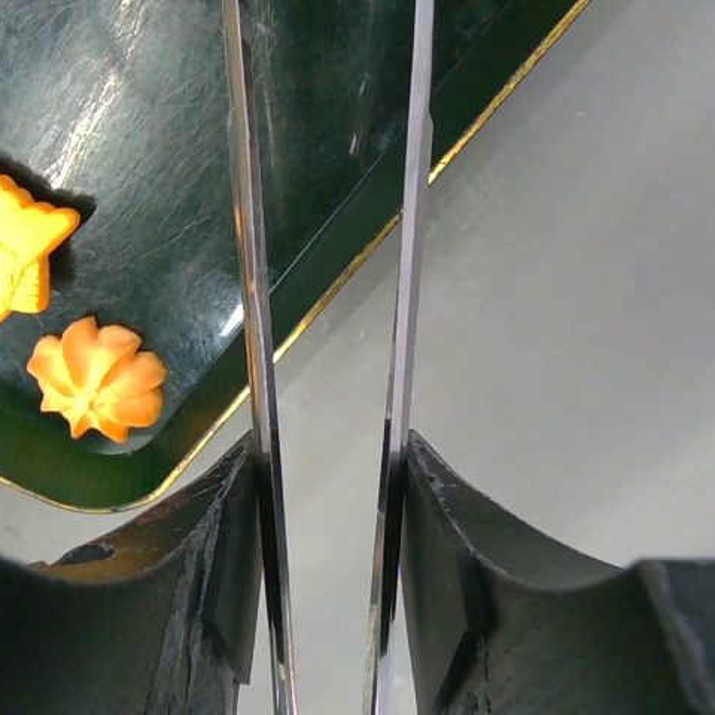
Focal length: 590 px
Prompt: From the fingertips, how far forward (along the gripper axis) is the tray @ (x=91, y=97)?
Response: 7.2 cm.

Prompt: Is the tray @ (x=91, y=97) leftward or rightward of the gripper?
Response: Left.

